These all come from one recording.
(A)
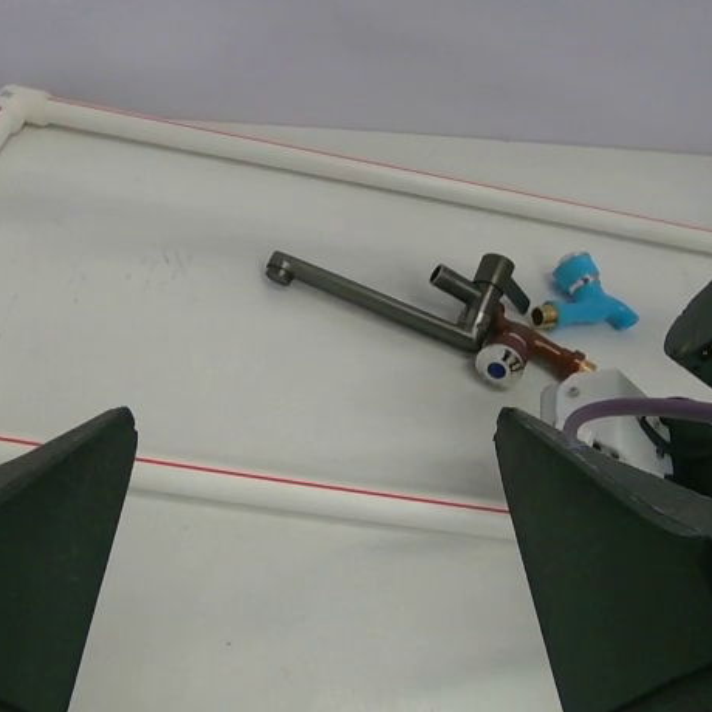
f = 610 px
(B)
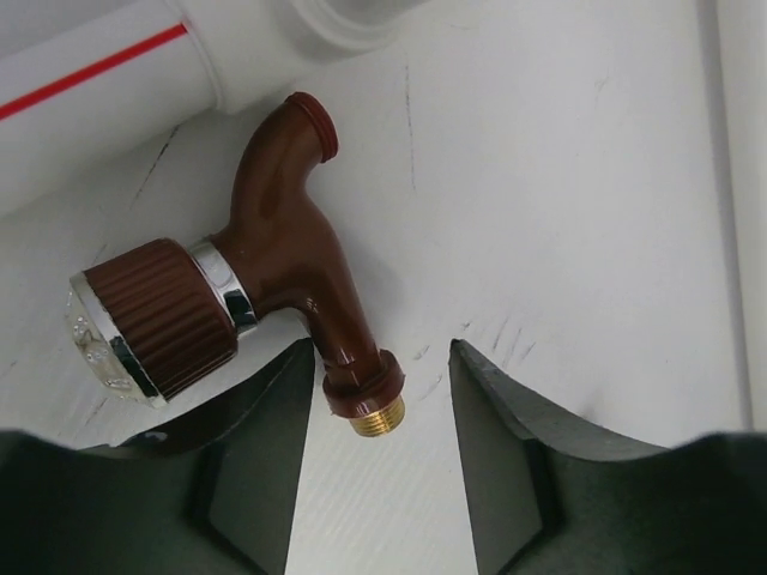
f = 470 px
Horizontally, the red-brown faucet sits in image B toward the left.
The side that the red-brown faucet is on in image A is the right.
